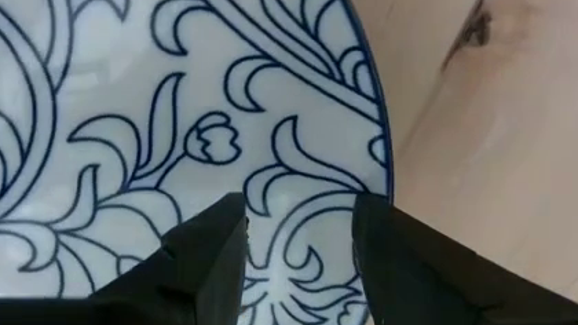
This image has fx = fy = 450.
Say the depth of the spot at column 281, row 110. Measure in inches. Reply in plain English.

In camera coordinates, the spot at column 281, row 110 has a depth of 4.2 in.

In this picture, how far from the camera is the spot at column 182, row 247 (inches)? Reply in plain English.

The range from the camera to the spot at column 182, row 247 is 2.9 in.

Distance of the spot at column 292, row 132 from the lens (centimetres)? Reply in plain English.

The depth of the spot at column 292, row 132 is 10.8 cm.

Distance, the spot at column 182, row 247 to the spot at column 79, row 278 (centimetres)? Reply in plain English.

The segment joining the spot at column 182, row 247 and the spot at column 79, row 278 has a length of 6.5 cm.

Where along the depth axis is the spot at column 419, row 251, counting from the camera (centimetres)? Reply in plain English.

The distance between the lens and the spot at column 419, row 251 is 7.8 cm.

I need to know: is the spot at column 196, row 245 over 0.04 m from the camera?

yes

